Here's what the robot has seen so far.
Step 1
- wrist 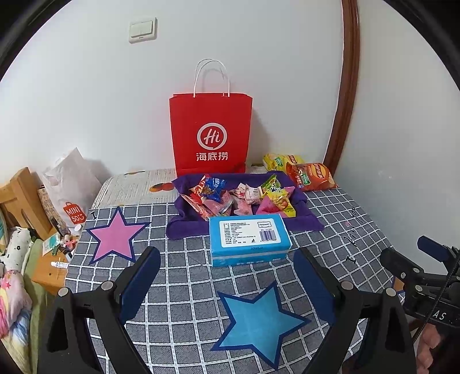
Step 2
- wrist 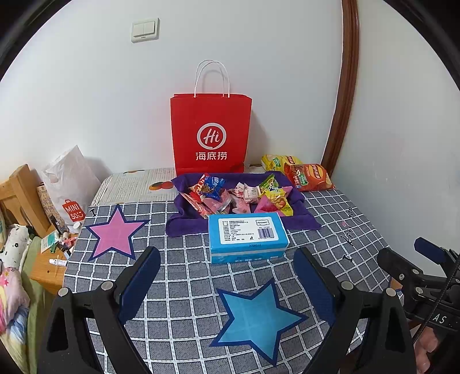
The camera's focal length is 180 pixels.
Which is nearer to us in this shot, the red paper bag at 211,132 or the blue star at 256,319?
The blue star is the nearer one.
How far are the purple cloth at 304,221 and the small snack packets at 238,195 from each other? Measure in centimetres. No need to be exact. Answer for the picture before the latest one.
Close to 19 cm.
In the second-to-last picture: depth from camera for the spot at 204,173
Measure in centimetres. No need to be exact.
Approximately 54 cm.
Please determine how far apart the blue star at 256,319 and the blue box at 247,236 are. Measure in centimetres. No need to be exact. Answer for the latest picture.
Around 16 cm, point to point.
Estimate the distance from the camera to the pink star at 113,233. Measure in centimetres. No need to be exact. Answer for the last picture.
That's 37 cm.
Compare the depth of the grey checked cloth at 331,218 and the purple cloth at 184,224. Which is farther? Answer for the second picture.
I'd go with the grey checked cloth.
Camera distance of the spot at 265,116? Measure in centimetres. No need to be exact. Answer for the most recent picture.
I'd estimate 60 cm.
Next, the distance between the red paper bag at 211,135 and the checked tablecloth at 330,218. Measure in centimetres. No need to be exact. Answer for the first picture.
Around 42 cm.
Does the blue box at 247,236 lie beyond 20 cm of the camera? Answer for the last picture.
Yes
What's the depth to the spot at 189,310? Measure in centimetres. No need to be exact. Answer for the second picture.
It's about 26 cm away.
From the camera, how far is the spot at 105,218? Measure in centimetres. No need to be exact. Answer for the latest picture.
Estimated at 40 cm.
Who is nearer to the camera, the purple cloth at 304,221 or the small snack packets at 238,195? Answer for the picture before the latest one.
The purple cloth is closest.
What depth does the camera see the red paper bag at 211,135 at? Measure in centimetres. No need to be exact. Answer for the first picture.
Around 47 cm.
